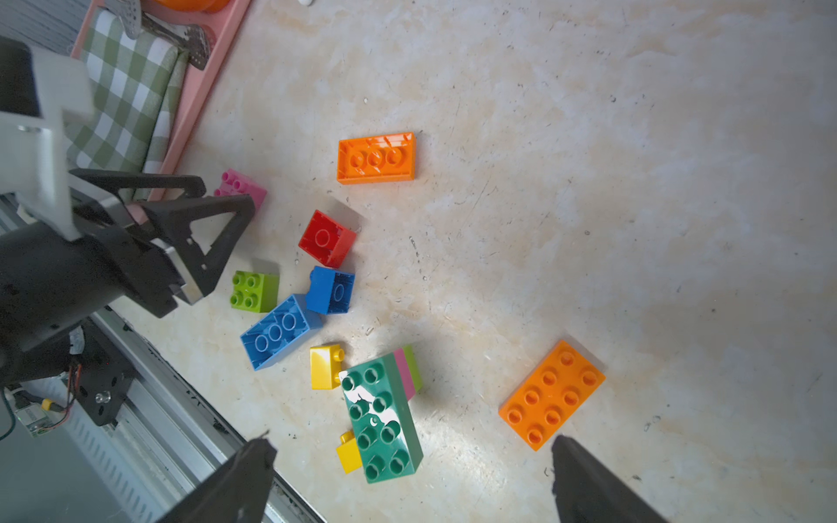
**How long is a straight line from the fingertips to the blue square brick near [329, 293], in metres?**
0.140 m.

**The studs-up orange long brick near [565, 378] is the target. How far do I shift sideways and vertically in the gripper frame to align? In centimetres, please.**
Go 9.5 cm to the right and 4.8 cm down.

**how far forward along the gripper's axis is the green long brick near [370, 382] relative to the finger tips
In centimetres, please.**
6.4 cm or so.

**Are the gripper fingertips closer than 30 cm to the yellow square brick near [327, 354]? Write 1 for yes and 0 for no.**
1

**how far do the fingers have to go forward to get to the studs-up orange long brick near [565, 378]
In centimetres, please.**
I'd say 7.7 cm.

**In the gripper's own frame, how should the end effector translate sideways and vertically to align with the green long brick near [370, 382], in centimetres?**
The alignment correction needed for the green long brick near [370, 382] in the end effector's frame is 2.5 cm to the left and 3.9 cm down.

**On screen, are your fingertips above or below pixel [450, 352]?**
The fingertips appear below pixel [450, 352] in the 2D image.

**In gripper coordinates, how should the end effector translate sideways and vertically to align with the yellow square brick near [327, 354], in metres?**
The in-plane displacement from the gripper axis to the yellow square brick near [327, 354] amounts to 0.069 m to the left and 0.066 m down.

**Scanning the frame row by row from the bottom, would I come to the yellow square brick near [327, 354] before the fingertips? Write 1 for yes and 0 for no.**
0.

